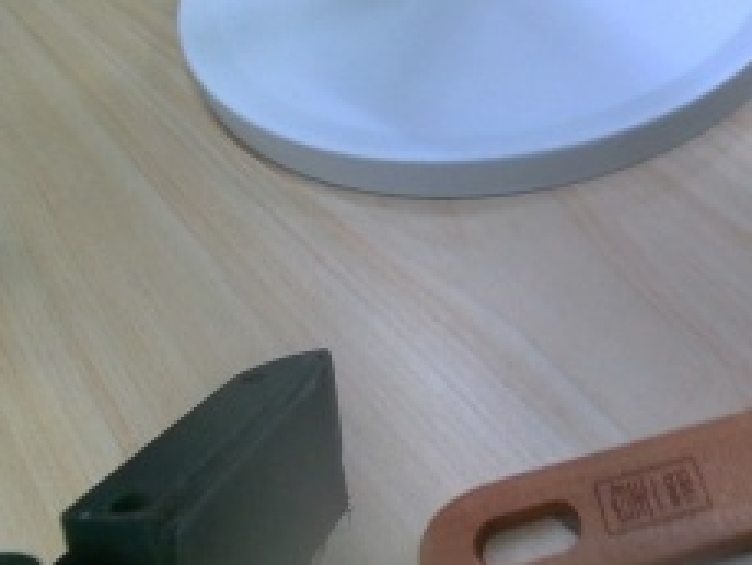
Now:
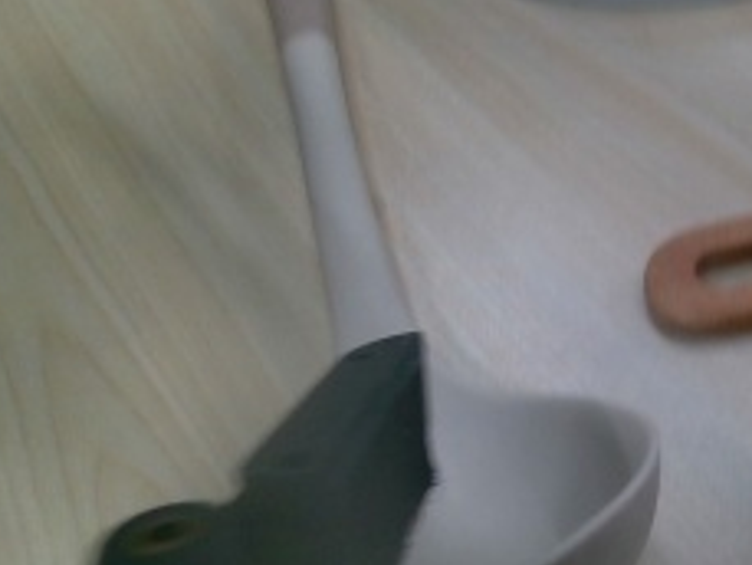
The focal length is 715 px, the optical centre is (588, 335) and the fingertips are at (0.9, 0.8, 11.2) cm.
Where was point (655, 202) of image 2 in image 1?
[449, 441]
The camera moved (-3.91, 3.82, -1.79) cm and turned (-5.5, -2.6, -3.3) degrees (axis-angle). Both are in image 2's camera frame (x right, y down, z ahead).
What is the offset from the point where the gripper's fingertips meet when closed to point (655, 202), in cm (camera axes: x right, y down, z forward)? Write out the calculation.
Same point in image 1: (449, 441)
Lens distortion: small
Without the rotation = (449, 441) rotated by (5.5, 2.6, 3.3) degrees = (480, 364)
Disparity in x = 480 - 655 = -175 px
Pixels from centre = 480 - 588 = -108 px
Depth = (focal length × move right - pixels from centre × move ahead) / disparity = (715 × (-3.91) - (-108) × (-1.79)) / (-175) = (-2795.65 - 193.32) / (-175) = -2988.97 / (-175) = 17.1 cm
Right of the camera = (x - centre x) × depth / focal length = (655 - 588) × 17.1 / 715 = 1.6 cm
Down from the camera = (y - centre y) × depth / focal length = (202 - 335) × 17.1 / 715 = -3.2 cm
From the fingertips = (right, down, depth) - fingertips = (1.6, -3.2, 17.1) - (0.9, 0.8, 11.2) = (0.7, -4.0, 5.9) cm
If I closed now, would that point be between the fingertips? no
